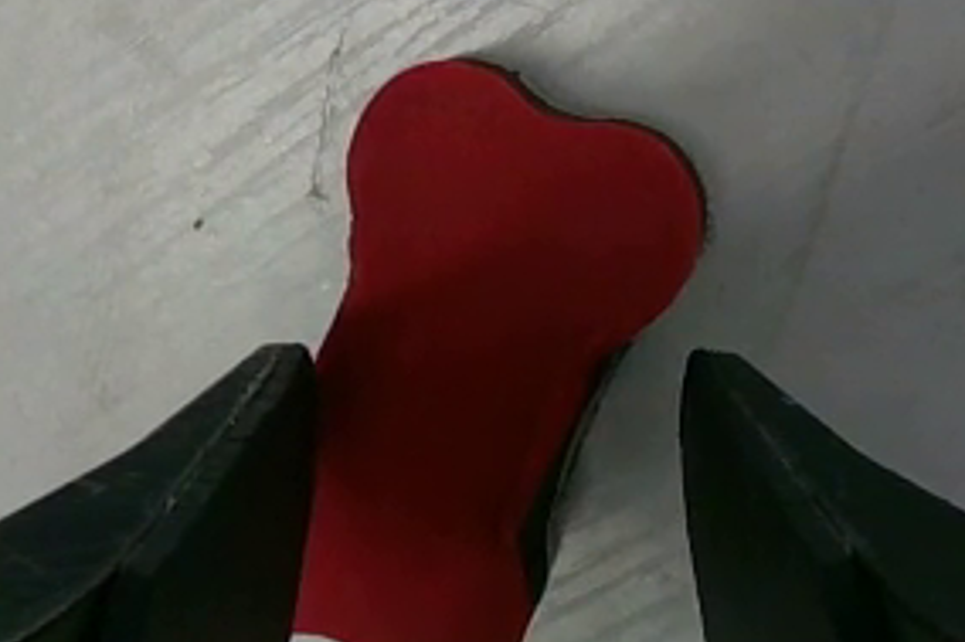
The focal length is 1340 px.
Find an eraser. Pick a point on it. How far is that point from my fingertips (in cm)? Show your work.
Where the fingertips would meet: at (473, 361), depth: about 14.9 cm
Eraser: at (507, 236), depth: about 14.7 cm
Forward = object depth - fingertip depth = 14.7 - 14.9 = -0.2 cm
Right of the fingertips: about 0.4 cm
Down from the fingertips: about -1.4 cm
Distance = sqrt(forward^2 + right^2 + down^2) = sqrt((-0.2)^2 + 0.4^2 + (-1.4)^2) = 1.5 cm
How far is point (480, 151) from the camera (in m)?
0.147
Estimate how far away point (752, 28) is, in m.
0.153
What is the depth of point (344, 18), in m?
0.162
